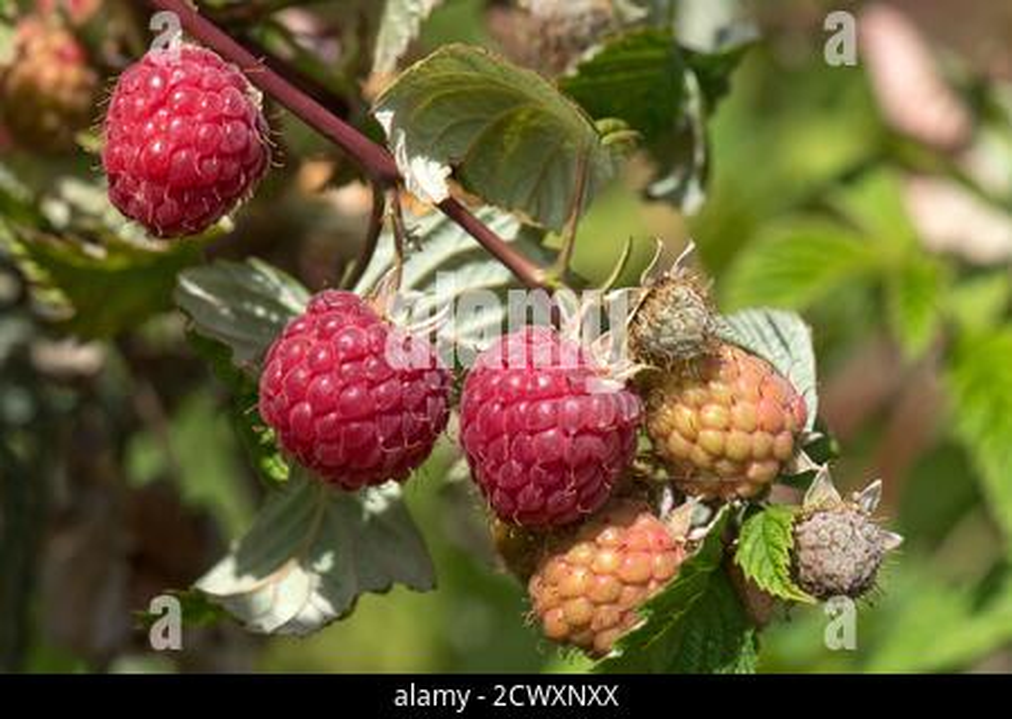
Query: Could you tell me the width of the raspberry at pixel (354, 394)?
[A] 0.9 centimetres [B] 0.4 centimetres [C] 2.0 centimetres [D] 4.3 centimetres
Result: C
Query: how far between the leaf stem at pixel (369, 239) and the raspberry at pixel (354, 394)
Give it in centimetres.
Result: 2.7 centimetres
